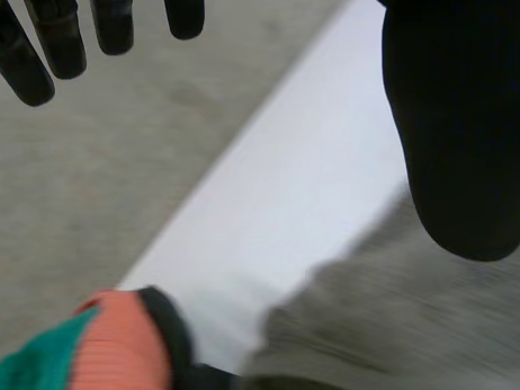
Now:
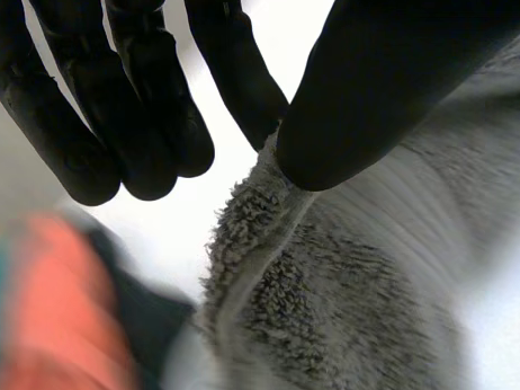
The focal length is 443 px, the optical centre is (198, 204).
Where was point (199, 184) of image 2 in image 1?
[273, 255]
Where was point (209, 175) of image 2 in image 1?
[284, 246]
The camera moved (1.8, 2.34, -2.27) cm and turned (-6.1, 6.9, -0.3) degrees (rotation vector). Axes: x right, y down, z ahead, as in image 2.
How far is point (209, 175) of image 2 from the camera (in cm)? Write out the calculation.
Match in image 1: (284, 246)
Lens distortion: small
With the camera's turn undone = (284, 246) rotated by (6.1, -6.9, 0.3) degrees = (229, 199)
Shift in y = 199 - 175 = 24 px
Pixels from centre = 199 - 204 = -5 px
Depth = (focal length * move down - pixels from centre * move ahead) / shift = (443 * 2.34 - (-5) * (-2.27)) / 24 = (1036.62 - 11.35) / 24 = 1025.27 / 24 = 42.7 cm
